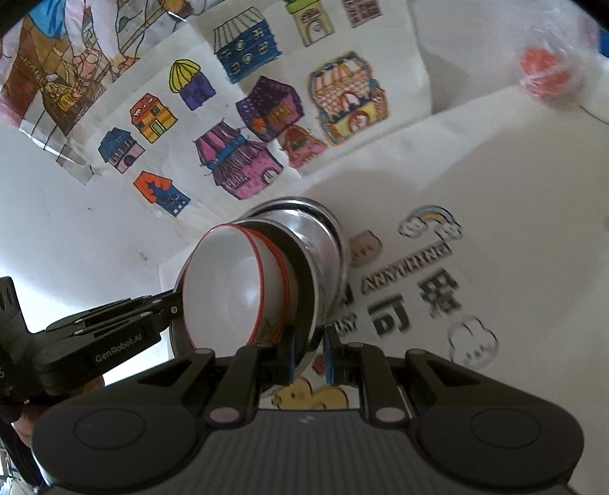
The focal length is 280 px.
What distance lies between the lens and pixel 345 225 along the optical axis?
294 millimetres

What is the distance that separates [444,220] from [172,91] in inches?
11.59

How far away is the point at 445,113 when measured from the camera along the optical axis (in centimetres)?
29.4

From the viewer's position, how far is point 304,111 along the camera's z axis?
27.6 centimetres

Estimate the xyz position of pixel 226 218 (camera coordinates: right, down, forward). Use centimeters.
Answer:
(-11.4, -6.4, 38.1)

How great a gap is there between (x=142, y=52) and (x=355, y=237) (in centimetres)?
28.3

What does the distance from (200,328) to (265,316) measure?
6.1cm

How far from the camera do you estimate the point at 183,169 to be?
0.296m

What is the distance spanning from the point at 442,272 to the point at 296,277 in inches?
5.85

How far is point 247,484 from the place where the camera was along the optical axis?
0.036 meters

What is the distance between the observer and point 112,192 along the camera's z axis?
0.929 feet

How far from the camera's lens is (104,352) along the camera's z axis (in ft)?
0.397

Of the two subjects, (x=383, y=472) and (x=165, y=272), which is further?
(x=165, y=272)

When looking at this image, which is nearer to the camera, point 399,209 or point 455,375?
point 455,375

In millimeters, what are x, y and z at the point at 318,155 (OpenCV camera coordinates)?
(13, -133, 328)

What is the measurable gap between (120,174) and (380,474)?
0.357 m

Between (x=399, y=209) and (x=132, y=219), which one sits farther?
(x=132, y=219)

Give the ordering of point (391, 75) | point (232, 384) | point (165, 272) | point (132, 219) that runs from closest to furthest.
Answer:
point (232, 384) → point (391, 75) → point (132, 219) → point (165, 272)

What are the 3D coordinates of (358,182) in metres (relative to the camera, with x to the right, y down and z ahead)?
(0.058, -0.093, 0.310)

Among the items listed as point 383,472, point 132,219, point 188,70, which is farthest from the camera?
point 132,219

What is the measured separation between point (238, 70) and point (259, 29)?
47mm

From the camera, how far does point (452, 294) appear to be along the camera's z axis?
218 millimetres

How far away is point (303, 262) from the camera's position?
0.150 m
